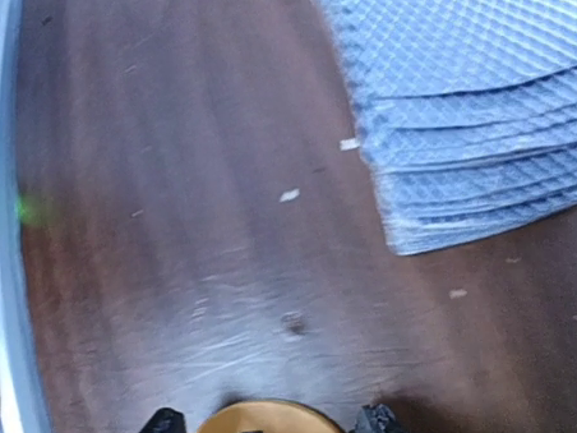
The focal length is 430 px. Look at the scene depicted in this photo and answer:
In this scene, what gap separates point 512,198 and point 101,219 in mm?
121

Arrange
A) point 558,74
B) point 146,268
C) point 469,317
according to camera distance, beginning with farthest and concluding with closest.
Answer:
point 146,268, point 469,317, point 558,74

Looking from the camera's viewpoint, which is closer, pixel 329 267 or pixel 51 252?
pixel 329 267

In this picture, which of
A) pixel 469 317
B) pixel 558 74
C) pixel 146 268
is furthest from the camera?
pixel 146 268

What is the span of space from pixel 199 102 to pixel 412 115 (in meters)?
0.08

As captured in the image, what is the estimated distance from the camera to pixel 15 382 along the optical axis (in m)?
0.12

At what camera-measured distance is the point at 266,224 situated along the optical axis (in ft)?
0.39

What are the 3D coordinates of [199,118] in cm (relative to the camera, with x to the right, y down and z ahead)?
(-2.8, -3.2, 13.5)

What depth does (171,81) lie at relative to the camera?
0.14 meters

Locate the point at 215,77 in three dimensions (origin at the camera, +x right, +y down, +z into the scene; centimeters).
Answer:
(-2.4, -4.7, 13.9)

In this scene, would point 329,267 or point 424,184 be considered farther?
point 329,267

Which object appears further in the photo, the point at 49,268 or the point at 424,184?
the point at 49,268

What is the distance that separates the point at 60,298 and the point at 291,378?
82 millimetres

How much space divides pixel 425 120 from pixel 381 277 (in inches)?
1.65

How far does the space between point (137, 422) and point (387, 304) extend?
78mm

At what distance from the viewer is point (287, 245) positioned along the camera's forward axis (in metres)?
0.12

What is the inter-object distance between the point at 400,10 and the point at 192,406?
0.12 metres

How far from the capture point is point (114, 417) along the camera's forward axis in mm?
113

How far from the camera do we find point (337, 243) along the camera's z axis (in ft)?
0.37

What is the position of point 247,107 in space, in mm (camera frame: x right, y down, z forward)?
(-13, -34, 132)

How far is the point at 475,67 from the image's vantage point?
3.32 inches

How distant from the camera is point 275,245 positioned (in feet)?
0.38

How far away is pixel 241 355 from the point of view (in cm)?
11.0
